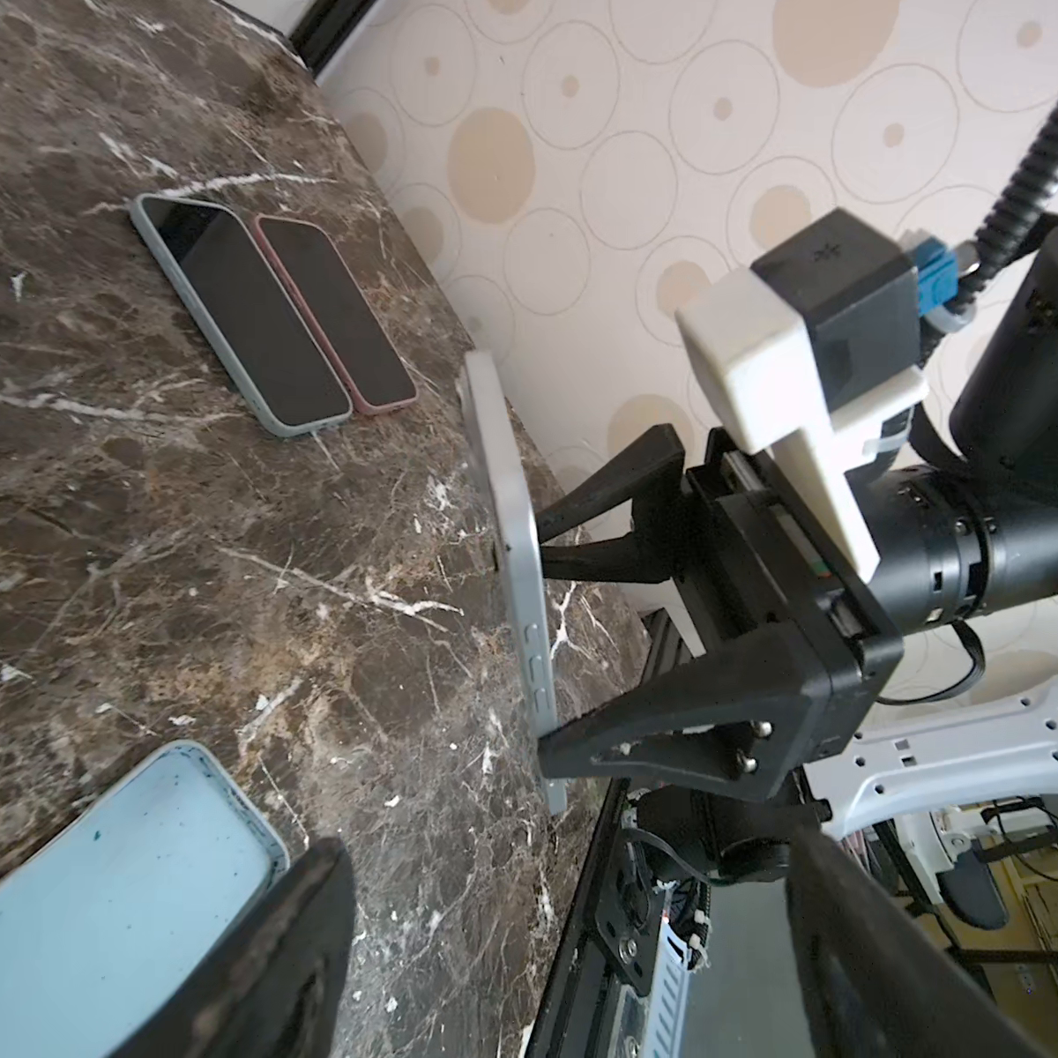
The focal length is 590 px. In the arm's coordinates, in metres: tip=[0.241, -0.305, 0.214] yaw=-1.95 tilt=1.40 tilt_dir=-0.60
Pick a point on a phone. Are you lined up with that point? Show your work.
Phone: pixel (510, 549)
Spot straight below the gripper: (26, 1043)
Error right in the picture ≈ -0.020 m (measured in the arm's xy plane; from this camera angle, the point appears right of the landing spot)
Error up in the picture ≈ 0.051 m
Picture right, in the arm's axes = (cos(yaw), sin(yaw)) = (cos(-1.95), sin(-1.95)) = (-0.370, -0.929)
Picture up, in the arm's axes = (-sin(yaw), cos(yaw)) = (0.929, -0.370)
Move = error right * picture right + error up * picture up = -0.020 * (-0.370, -0.929) + 0.051 * (0.929, -0.370) = (0.055, 0.000) m
Target = tip + move = (0.241, -0.305) + (0.055, 0.000) = (0.296, -0.305) m
Distance to move = sqrt(0.055^2 + 0.000^2) = 0.055 m
Lined up (within 0.02 m)? 0.055 >= 0.02, so no
